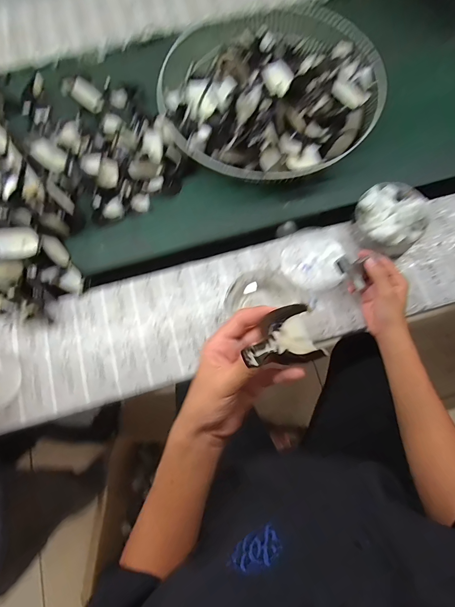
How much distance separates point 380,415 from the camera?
69.2 cm

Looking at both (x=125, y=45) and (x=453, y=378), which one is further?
(x=453, y=378)

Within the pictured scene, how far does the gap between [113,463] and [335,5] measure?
1.45 metres

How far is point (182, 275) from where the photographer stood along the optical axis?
1.951 ft

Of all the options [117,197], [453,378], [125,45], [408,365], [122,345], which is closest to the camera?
[408,365]

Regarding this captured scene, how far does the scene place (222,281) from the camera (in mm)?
584

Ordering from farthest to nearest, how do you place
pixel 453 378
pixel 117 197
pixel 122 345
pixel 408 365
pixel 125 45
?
pixel 453 378 → pixel 125 45 → pixel 117 197 → pixel 122 345 → pixel 408 365

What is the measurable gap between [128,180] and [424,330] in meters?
1.67

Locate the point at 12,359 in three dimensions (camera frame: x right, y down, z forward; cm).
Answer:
(-36.9, 9.6, 56.9)

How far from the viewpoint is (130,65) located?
823 millimetres

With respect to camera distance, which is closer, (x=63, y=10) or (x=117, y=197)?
(x=117, y=197)

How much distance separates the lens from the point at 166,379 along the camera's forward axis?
0.55 metres

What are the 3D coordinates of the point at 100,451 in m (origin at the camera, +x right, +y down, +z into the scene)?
(-0.498, 0.582, 1.286)

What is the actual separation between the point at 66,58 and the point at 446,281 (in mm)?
978

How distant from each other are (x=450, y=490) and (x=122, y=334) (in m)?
0.53

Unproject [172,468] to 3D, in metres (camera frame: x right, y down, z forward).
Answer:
(-0.056, 0.169, 0.331)

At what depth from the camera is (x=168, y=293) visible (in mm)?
587

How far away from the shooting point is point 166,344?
0.56m

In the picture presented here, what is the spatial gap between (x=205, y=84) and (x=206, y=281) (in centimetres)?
39.3

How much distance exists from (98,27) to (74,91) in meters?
0.23

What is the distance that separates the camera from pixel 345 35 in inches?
27.27

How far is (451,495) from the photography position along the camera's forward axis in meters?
0.39

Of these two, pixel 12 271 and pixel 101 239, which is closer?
pixel 12 271
